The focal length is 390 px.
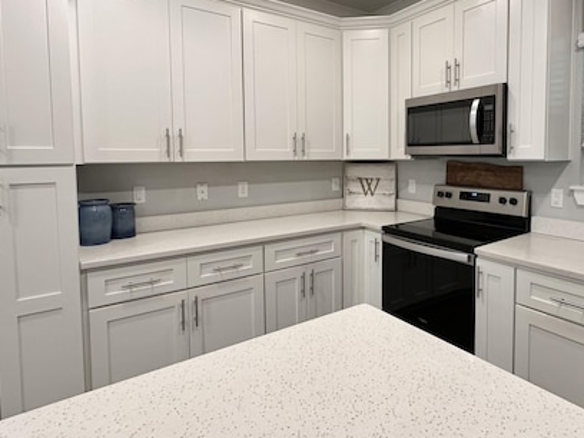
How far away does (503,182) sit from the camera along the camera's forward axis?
2309mm

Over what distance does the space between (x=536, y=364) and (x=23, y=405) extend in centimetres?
222

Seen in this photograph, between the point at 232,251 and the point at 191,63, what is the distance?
114 centimetres

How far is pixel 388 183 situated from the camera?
317cm

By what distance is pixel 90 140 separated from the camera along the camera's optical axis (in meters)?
2.16

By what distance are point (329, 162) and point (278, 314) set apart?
1.37 meters

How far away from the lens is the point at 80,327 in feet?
6.48

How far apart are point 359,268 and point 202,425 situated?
6.86 ft

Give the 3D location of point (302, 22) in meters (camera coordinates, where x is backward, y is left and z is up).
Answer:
(-2.65, -0.09, 1.42)

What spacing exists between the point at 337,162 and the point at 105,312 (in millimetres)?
2040

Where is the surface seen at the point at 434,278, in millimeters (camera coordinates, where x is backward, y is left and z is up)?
(-2126, -807, -326)

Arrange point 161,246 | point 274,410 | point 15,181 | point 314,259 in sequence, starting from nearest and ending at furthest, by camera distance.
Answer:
point 274,410, point 15,181, point 161,246, point 314,259

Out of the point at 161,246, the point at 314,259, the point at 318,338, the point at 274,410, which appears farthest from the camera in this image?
the point at 314,259

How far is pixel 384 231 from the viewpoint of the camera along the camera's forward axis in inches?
96.8

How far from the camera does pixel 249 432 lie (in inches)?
27.7

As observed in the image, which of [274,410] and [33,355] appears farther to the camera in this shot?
[33,355]

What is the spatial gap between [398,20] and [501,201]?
149 cm

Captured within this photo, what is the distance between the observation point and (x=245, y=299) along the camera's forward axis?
238cm

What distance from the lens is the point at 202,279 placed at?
223 cm

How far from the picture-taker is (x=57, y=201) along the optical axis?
6.09 ft

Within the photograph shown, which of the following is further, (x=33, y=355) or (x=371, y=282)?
(x=371, y=282)

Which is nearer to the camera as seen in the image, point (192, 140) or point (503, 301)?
point (503, 301)

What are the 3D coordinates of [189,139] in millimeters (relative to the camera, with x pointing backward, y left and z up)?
(-2404, 595, 491)
